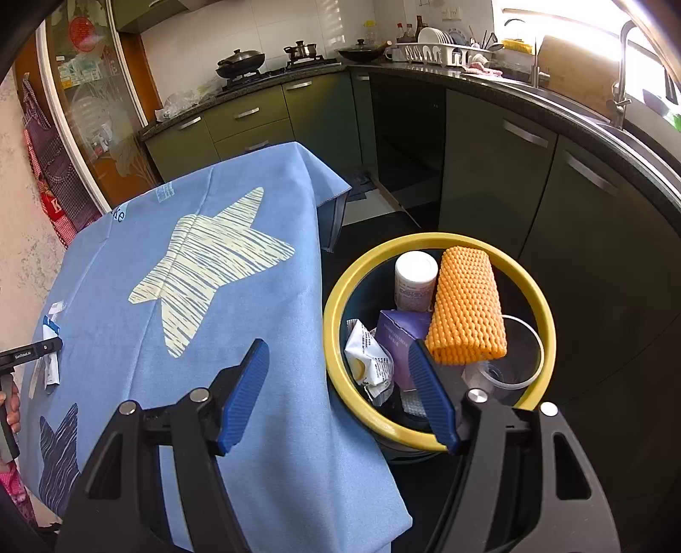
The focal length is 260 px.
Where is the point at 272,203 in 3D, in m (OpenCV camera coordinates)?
(-0.077, -0.089, 0.293)

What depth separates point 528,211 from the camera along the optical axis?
19.07 inches

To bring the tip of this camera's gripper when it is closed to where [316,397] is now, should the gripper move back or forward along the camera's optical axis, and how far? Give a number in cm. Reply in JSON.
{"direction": "forward", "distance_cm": 2.5}

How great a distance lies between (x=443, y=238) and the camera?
283 millimetres

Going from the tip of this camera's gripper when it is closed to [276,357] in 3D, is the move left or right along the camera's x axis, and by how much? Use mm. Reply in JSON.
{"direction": "left", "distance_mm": 43}

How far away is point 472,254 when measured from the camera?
0.842 ft

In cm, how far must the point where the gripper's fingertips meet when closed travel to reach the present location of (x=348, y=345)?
11.4

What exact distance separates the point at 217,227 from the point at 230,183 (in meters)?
0.09

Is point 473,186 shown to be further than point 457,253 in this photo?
Yes

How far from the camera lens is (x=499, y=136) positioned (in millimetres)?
472

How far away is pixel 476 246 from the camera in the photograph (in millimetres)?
268

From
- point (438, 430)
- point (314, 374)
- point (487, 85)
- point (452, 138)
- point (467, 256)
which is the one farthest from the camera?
point (452, 138)

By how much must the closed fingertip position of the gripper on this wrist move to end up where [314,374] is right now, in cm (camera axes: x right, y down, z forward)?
(-1.7, 2.6, 3.4)

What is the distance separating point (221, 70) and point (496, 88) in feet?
4.89

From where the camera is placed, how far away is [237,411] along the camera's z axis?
0.07 meters

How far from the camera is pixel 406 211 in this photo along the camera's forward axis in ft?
4.35

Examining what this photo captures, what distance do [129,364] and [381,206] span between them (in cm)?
141.9

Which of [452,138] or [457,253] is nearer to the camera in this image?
[457,253]

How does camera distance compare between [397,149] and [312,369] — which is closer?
[312,369]

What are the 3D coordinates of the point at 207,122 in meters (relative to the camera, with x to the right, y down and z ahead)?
(-0.725, -0.870, 1.125)

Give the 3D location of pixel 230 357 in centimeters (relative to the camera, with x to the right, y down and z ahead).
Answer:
(-7.9, 5.8, 17.5)

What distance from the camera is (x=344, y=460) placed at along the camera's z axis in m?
0.16

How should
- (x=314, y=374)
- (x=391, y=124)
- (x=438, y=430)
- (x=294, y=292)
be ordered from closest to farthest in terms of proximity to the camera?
(x=438, y=430) < (x=314, y=374) < (x=294, y=292) < (x=391, y=124)

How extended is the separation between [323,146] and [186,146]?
829 millimetres

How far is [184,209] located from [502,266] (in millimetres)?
437

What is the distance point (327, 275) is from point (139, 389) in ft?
3.28

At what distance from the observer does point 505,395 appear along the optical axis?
0.574 ft
